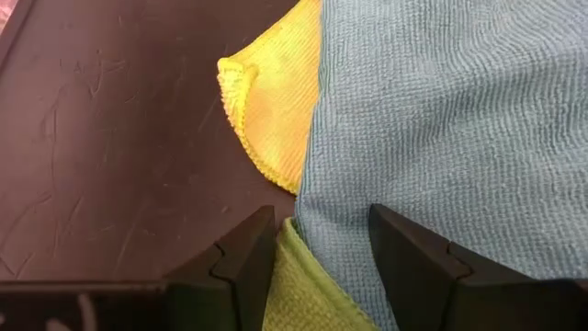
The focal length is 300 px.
Estimate depth: the spot at (570,81). Give it in millimeters. 99 millimetres
Please give distance of the spot at (570,81) from the spot at (28,126). Give it in millimeters. 247 millimetres
The spot at (536,211) vs the spot at (12,150): is the first one farther from the camera? (Y/N) N
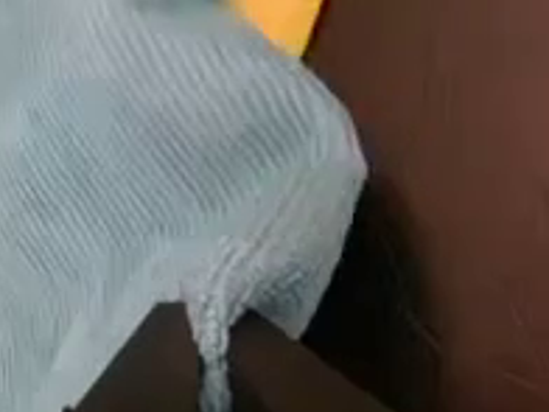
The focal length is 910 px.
Estimate depth: the spot at (413,46). Give it in millimeters. 180 millimetres
Please give distance of the spot at (23,88) from the spot at (214,351). Give it in millimeters. 100 millimetres
The spot at (214,351) vs the spot at (23,88): is the first one farther from the camera? (Y/N) N
